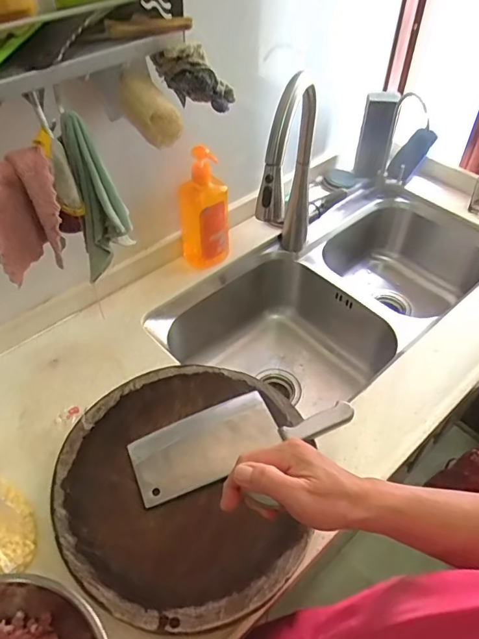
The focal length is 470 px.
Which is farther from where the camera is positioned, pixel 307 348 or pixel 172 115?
pixel 307 348

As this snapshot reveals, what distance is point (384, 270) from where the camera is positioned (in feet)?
4.287

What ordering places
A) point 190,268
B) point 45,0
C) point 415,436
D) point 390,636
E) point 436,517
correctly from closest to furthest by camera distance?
point 390,636
point 436,517
point 45,0
point 415,436
point 190,268

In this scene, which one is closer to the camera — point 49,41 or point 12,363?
point 49,41

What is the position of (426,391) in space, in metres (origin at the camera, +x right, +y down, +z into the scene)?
(0.317, 0.121, 0.802)

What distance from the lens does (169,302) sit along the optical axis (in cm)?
95.0

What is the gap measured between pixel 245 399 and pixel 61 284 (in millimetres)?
393

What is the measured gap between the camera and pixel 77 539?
603 mm

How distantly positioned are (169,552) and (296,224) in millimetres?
738

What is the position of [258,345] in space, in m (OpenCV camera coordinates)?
(0.049, 0.065, 1.209)

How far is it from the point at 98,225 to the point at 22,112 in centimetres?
17.1

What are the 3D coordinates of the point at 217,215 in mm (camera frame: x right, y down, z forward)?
(-44, -206, 936)

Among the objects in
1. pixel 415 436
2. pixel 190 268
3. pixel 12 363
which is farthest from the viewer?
pixel 190 268

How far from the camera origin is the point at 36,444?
2.443 ft

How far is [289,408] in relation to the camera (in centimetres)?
72.9

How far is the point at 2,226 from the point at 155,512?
40.9 cm

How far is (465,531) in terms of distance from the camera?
0.398m

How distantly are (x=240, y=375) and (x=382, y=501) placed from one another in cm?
38.7

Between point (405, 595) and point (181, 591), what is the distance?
0.294m

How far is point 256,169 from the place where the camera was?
3.563 ft

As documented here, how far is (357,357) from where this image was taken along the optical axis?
1.052m

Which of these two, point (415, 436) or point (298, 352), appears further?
point (298, 352)

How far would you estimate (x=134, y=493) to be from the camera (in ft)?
2.124
